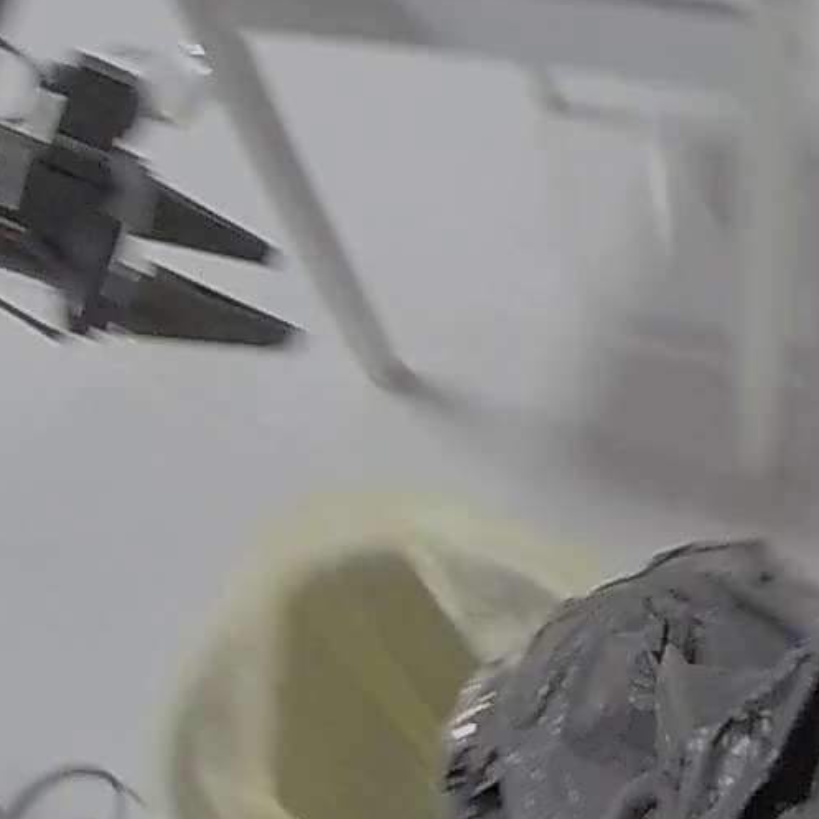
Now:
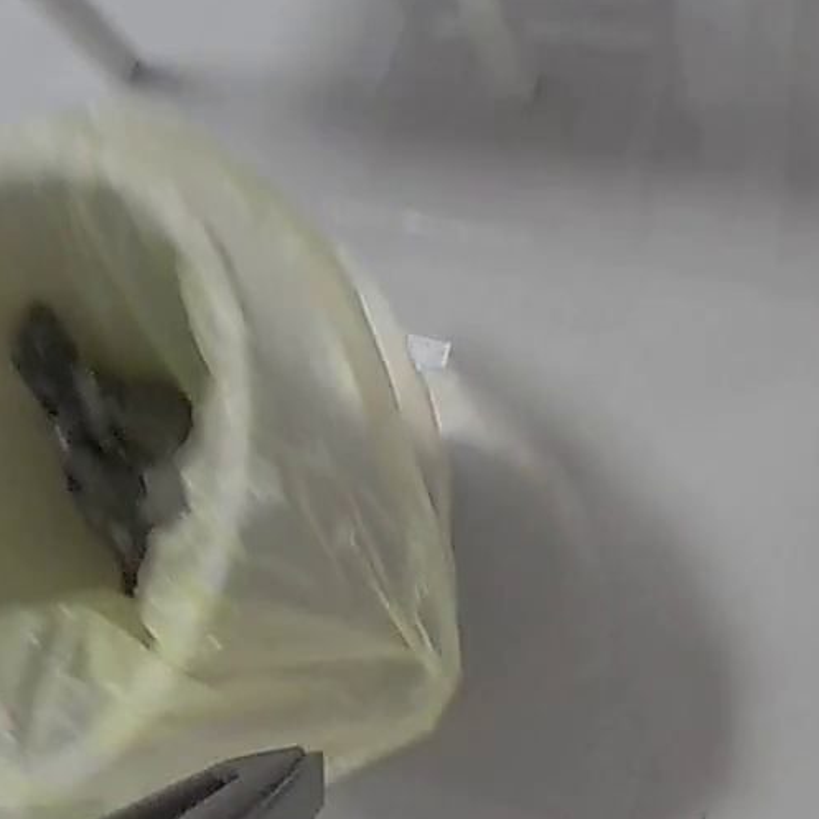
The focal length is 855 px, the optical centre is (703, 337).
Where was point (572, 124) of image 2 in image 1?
[798, 506]
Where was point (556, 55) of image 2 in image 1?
[784, 441]
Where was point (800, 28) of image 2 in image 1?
out of view
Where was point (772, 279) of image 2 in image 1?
out of view
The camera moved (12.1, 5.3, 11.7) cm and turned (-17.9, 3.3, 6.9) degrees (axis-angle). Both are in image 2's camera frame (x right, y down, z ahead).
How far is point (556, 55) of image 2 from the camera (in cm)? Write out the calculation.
Same point in image 1: (784, 441)
Lens distortion: too large to triangulate
Depth by eye ≈ 54.9 cm
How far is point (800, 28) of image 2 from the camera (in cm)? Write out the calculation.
Same point in image 1: out of view, so can't triangulate
Depth by eye ≈ 54.8 cm
